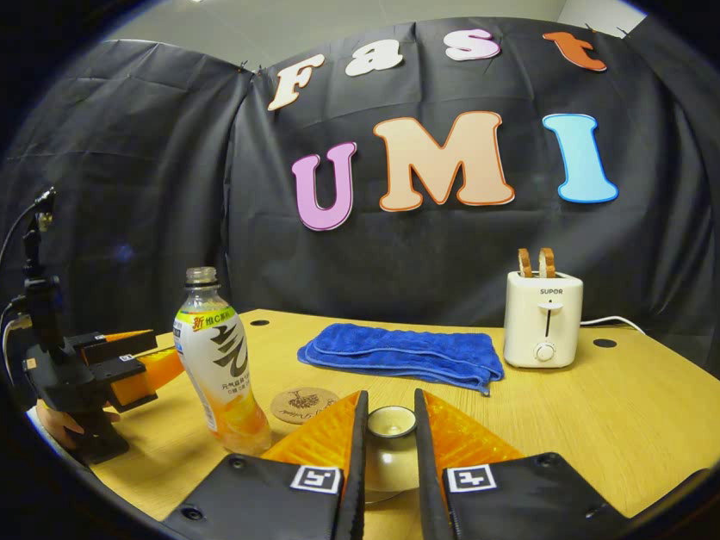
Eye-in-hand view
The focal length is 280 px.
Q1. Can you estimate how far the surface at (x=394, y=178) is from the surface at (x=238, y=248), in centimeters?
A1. Somewhere around 70.7 centimeters.

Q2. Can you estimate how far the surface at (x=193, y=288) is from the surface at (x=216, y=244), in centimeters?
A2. Somewhere around 105.1 centimeters.

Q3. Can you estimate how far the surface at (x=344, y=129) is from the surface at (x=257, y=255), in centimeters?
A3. Somewhere around 61.3 centimeters.

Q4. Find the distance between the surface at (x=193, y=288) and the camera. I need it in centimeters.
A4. Approximately 17.5 centimeters.

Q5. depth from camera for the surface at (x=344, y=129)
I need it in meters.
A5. Close to 0.864 meters.

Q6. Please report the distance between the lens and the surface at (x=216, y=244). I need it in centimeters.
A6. Somewhere near 108.6 centimeters.

